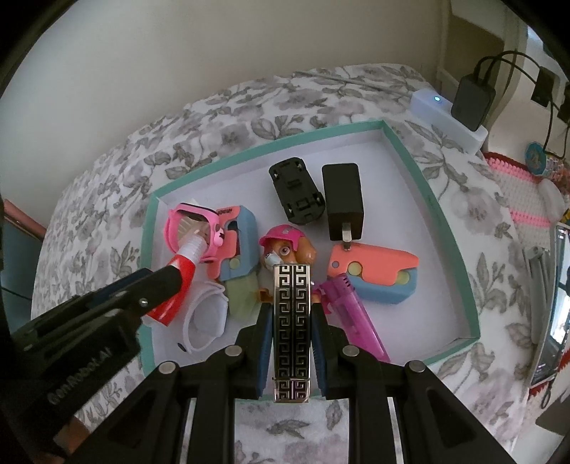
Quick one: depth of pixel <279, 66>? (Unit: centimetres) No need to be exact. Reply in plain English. From where the picture was taken, pixel <279, 66> is about 34 centimetres away.
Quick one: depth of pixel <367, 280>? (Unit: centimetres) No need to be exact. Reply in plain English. From where the picture was taken, pixel <367, 280> is about 15 centimetres away.
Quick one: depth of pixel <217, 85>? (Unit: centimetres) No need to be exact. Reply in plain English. From where the picture was taken, pixel <217, 85> is about 37 centimetres away.
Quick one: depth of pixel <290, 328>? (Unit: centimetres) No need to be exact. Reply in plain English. From where the picture was taken, pixel <290, 328> is about 11 centimetres away.
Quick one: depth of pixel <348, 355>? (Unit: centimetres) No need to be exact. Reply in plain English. From where the picture was taken, pixel <348, 355> is about 7 centimetres away.
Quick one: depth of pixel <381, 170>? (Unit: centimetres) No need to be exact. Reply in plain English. From where the picture was taken, pixel <381, 170> is about 20 centimetres away.
